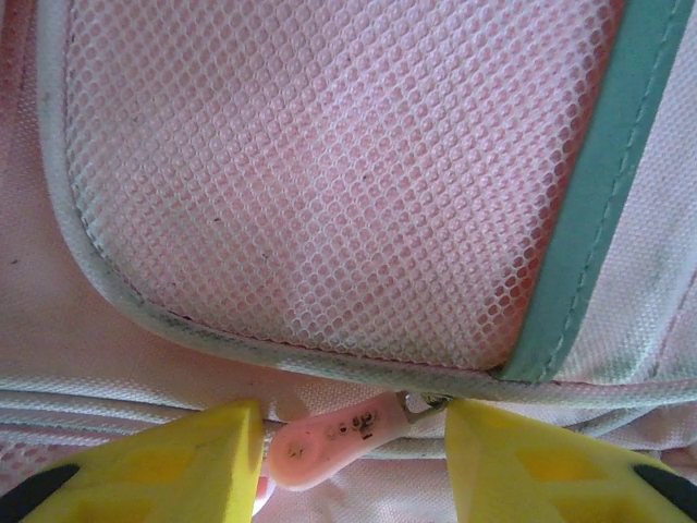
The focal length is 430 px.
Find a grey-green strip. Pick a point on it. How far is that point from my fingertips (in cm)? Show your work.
Where the fingertips would meet: at (352, 421), depth ≈ 9.4 cm
Grey-green strip: at (651, 27), depth ≈ 7.3 cm
Ahead = object depth − fingertip depth = 7.3 − 9.4 = -2.1 cm
Right of the fingertips ≈ 5.1 cm
Down from the fingertips ≈ -7.4 cm
Distance = √(ahead² + right² + down²) = √((-2.1)² + 5.1² + (-7.4)²) = 9.2 cm
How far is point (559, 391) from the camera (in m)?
0.089
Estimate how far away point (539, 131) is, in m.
0.080
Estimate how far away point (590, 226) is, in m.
0.082
